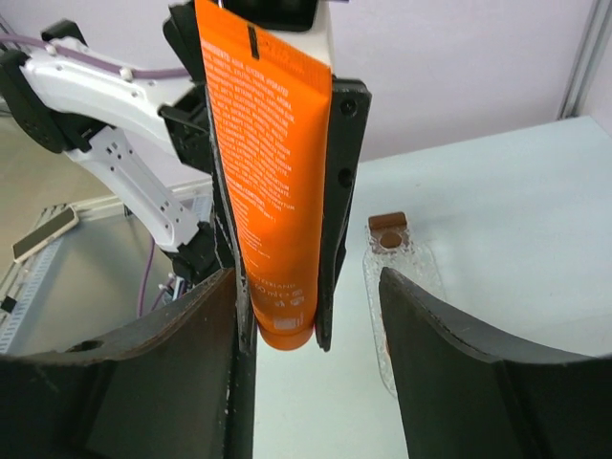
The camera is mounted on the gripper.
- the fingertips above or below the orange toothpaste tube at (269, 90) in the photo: below
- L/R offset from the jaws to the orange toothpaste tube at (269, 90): left 0.8 centimetres
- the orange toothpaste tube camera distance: 8.7 centimetres
